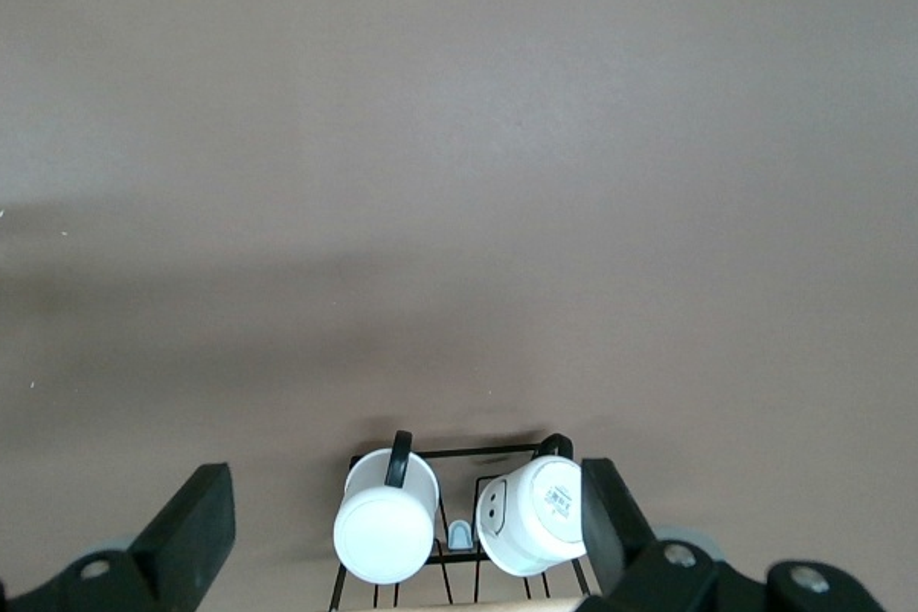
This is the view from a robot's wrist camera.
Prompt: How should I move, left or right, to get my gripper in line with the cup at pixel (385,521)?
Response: left

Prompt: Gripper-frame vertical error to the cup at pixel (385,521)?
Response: 21.1 cm down

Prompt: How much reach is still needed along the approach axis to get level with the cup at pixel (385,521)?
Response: 32.7 cm

